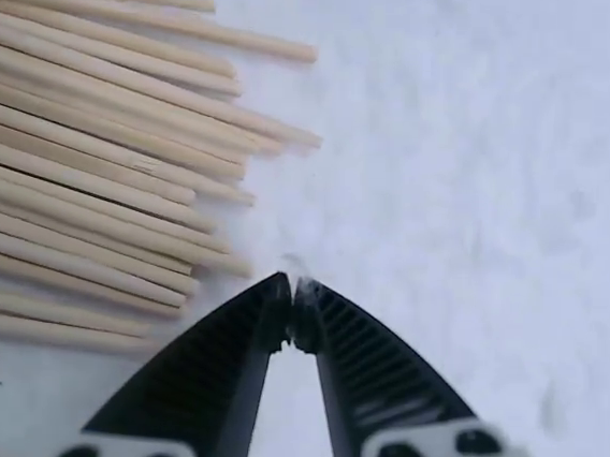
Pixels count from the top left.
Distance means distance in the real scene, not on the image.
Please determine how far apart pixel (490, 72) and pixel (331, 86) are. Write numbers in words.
sixty-seven millimetres
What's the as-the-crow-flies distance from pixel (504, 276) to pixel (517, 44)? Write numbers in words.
ninety-seven millimetres
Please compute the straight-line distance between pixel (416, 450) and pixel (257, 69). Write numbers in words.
one hundred forty-four millimetres
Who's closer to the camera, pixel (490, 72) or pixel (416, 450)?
pixel (416, 450)
